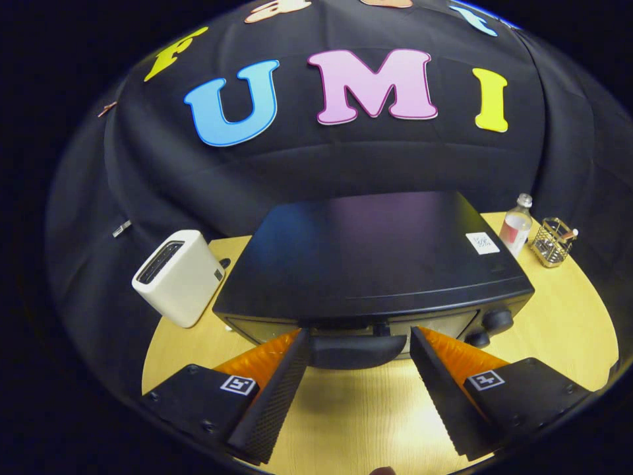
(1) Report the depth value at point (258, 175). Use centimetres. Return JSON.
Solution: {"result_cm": 69.9}
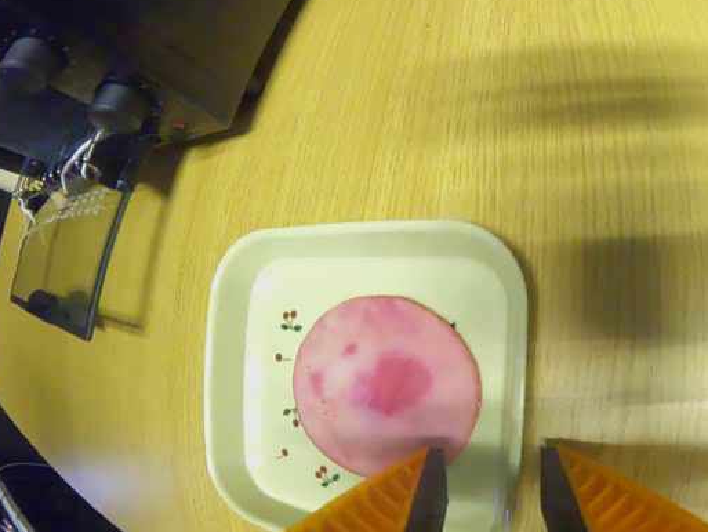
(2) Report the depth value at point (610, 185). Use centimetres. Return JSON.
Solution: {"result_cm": 15.1}
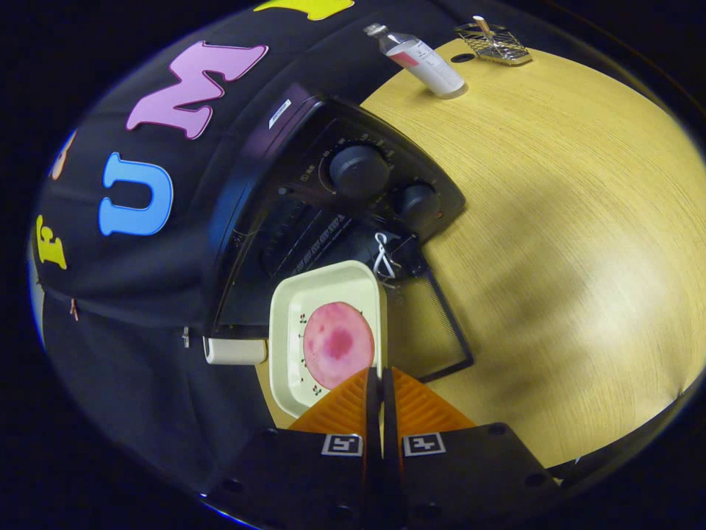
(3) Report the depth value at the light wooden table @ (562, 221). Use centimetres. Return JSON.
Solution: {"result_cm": 15.3}
